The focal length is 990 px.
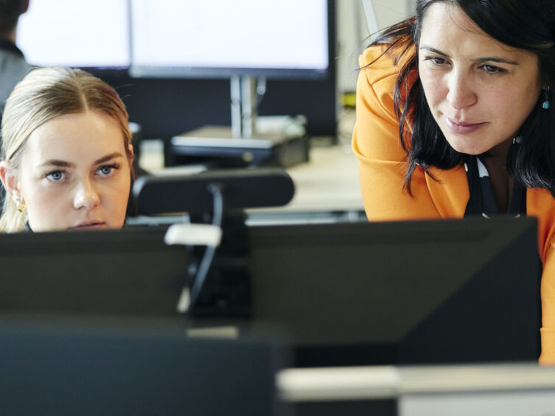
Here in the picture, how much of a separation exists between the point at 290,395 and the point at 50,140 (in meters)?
0.88

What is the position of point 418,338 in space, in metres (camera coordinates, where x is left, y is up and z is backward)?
(-0.10, -0.09, -0.72)

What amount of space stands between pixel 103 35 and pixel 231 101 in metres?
0.43

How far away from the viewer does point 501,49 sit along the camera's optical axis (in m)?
1.16

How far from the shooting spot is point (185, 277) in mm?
707

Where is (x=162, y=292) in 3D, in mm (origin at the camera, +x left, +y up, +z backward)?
(81, -60, -707)

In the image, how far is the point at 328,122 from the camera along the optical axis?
298 cm

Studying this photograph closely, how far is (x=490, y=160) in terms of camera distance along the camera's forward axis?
1346mm

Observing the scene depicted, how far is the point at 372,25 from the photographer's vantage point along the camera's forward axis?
3.89 m

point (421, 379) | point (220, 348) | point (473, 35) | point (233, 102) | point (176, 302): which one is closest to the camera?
point (220, 348)

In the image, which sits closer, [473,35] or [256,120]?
[473,35]

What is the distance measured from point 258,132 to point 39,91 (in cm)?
134

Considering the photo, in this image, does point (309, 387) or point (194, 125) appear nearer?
point (309, 387)

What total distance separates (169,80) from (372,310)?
2284 mm

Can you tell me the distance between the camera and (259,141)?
260cm

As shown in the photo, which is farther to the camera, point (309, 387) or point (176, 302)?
point (176, 302)

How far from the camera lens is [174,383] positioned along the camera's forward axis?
1.61 feet

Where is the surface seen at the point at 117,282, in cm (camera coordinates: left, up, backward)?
(11, -5, -71)

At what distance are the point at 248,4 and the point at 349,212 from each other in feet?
2.11

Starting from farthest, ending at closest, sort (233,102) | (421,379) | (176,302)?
(233,102) > (176,302) > (421,379)

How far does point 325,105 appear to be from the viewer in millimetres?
2967

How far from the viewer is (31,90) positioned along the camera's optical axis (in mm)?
1451

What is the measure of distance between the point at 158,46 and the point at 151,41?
0.02 m
